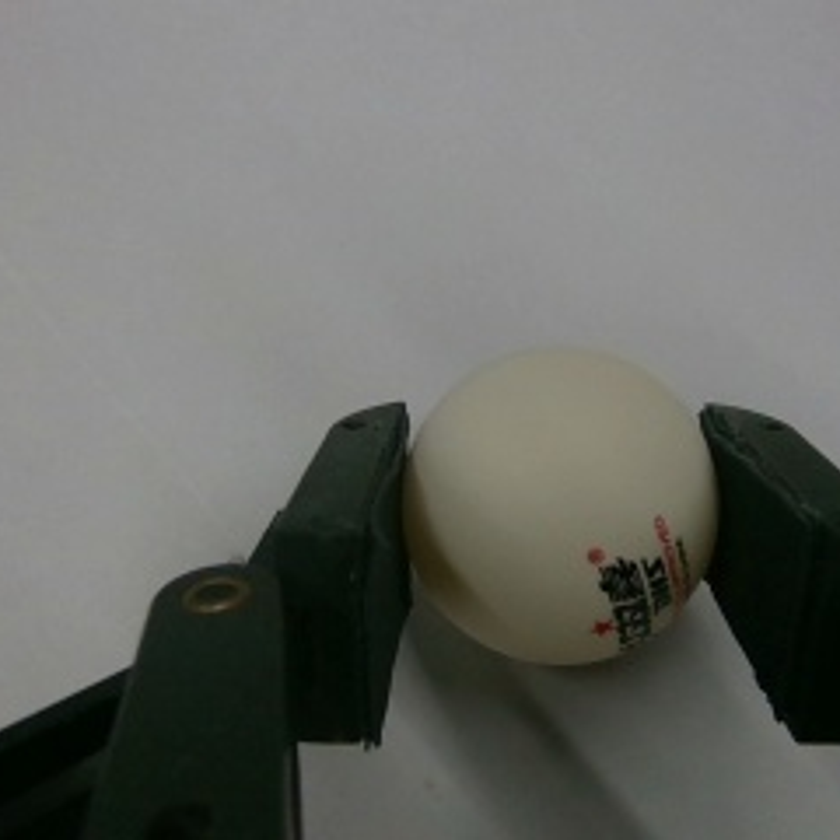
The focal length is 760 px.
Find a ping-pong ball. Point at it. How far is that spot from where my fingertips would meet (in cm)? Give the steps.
Where the fingertips would meet: at (552, 463), depth ≈ 11.2 cm
Ping-pong ball: at (561, 502), depth ≈ 7.3 cm
Forward = object depth − fingertip depth = 7.3 − 11.2 = -3.9 cm
Right of the fingertips ≈ -0.2 cm
Down from the fingertips ≈ 0.1 cm
Straight-line distance = √(forward² + right² + down²) = √((-3.9)² + (-0.2)² + 0.1²) = 3.9 cm
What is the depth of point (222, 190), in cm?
13.9
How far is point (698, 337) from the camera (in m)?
0.133
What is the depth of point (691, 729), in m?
0.106
